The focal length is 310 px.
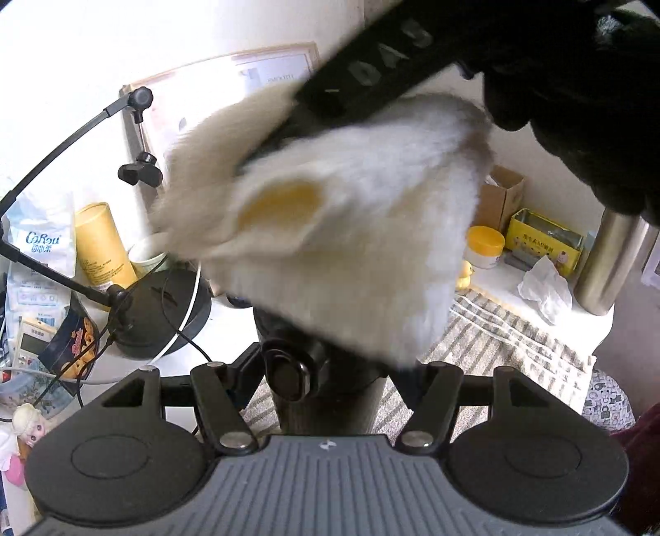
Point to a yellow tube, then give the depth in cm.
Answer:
[103,243], 36.1 cm

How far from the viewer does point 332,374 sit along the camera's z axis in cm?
10.4

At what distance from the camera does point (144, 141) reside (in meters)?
0.388

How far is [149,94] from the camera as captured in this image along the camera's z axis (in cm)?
26.7

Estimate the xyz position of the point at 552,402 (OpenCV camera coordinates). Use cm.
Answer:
(6.3, 3.5, 6.3)

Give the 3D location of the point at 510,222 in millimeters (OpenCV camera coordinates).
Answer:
(318, -90, 460)

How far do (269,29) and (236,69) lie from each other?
121 mm

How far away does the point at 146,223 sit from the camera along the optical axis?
479mm

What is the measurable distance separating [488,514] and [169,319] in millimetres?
396

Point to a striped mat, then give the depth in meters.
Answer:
(516, 334), 0.340 meters

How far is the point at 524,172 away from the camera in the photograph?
482 millimetres

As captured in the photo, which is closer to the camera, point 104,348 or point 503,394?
point 503,394

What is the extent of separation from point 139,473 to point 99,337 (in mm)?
430

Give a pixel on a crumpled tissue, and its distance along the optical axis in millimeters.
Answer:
(545, 289), 389 millimeters

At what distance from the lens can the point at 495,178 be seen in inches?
20.50

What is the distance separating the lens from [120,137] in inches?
14.86

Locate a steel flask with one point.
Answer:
(611, 264)

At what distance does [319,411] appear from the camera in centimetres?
11.4

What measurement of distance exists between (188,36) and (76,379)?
54.6 cm

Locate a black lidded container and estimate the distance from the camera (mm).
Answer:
(330,396), 110 mm

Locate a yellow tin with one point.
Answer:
[545, 243]

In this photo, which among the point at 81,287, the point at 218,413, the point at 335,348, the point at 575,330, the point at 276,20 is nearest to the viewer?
the point at 218,413

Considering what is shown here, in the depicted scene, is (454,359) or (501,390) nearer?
(501,390)
